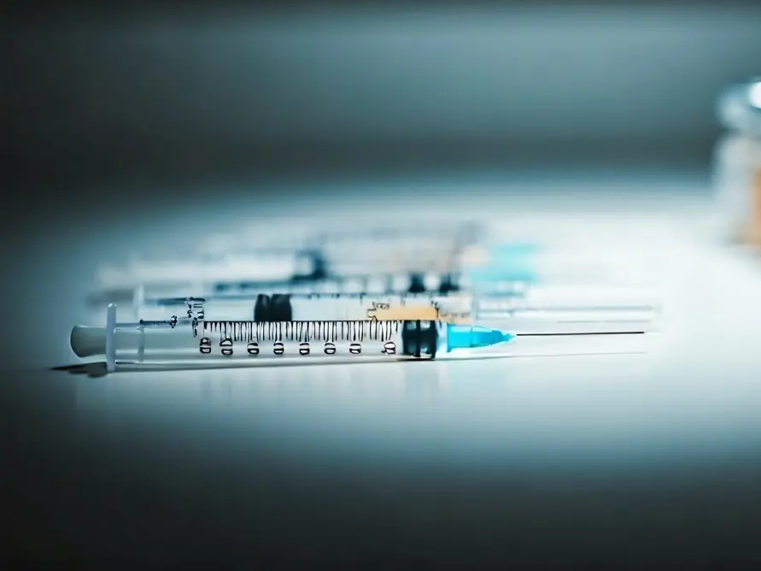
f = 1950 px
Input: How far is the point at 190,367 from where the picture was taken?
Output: 0.403 m
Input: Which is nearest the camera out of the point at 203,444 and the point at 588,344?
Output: The point at 203,444
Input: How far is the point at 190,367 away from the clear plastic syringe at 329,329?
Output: 0.030 m
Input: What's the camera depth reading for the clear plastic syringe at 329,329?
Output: 0.404 m
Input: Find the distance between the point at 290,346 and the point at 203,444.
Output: 0.050 m
